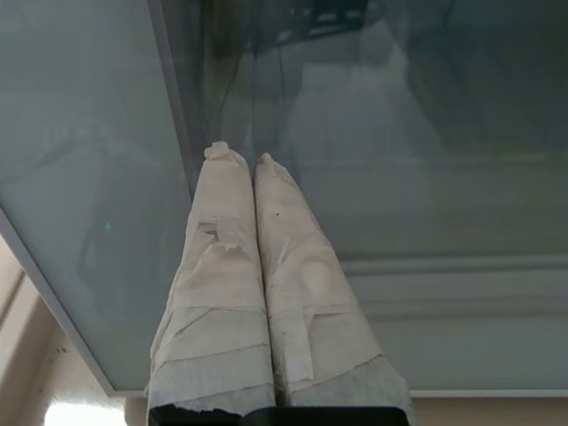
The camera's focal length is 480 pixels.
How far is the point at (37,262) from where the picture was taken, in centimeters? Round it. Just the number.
16
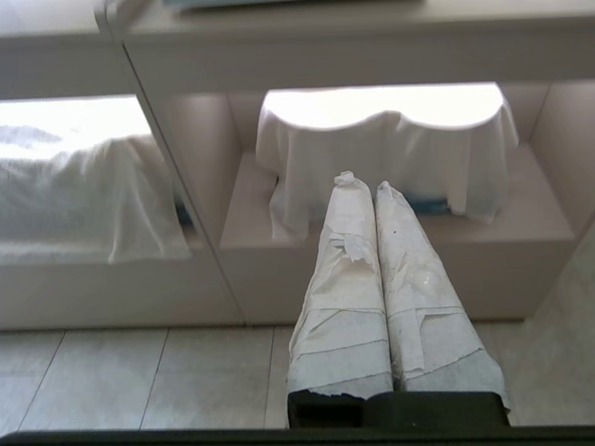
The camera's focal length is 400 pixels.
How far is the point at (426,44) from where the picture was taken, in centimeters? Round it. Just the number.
55
